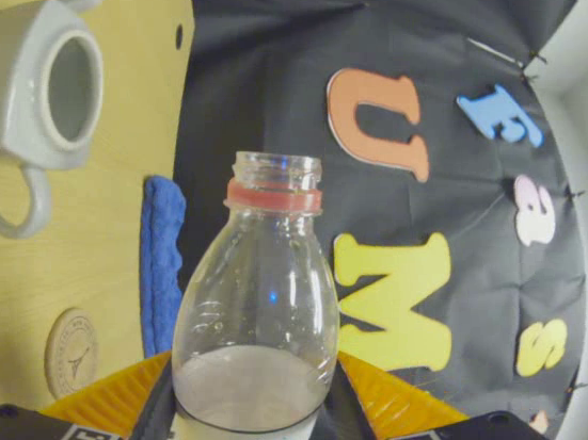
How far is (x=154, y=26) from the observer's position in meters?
0.399

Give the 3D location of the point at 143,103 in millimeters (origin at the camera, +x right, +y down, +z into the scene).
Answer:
(-210, -186, 422)

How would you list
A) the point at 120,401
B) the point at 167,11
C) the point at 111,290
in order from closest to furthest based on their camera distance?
the point at 120,401 < the point at 111,290 < the point at 167,11

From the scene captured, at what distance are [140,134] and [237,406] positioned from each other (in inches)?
16.90

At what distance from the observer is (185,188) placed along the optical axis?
0.683 metres

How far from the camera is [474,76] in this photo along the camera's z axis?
3.421ft

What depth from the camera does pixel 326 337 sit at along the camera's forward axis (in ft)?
0.356

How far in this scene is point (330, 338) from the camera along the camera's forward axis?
0.362 feet

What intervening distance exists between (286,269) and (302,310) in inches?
0.63

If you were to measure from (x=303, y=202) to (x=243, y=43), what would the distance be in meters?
0.884

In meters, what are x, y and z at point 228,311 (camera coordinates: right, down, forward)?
(-0.020, 0.033, 0.102)

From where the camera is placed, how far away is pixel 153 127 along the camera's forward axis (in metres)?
0.486

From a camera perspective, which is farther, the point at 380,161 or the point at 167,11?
the point at 380,161

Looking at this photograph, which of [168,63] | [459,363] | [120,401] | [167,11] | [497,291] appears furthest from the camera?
[497,291]

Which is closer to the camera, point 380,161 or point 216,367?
point 216,367

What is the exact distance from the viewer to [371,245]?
2.431 ft

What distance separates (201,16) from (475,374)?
52.33 inches

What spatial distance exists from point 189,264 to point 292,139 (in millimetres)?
390

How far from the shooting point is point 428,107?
926 mm

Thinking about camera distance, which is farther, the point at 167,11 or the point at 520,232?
the point at 520,232

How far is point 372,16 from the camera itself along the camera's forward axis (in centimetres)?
92.9

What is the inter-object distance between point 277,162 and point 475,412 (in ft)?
3.210

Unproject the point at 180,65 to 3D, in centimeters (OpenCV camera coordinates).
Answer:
(-24.2, -38.6, 64.9)
